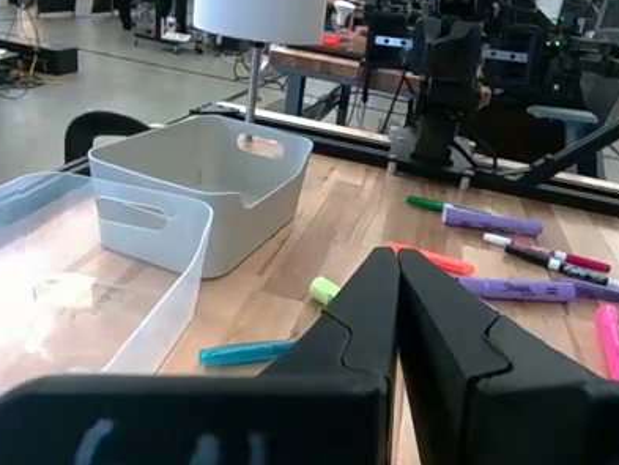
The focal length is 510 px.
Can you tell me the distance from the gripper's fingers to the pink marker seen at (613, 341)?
366 mm

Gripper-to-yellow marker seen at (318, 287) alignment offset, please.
Left 42 mm, down 162 mm

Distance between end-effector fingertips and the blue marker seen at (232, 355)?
250 mm

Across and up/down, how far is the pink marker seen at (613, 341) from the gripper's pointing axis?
Right 193 mm, down 195 mm

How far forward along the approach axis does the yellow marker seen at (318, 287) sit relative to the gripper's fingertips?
268 mm

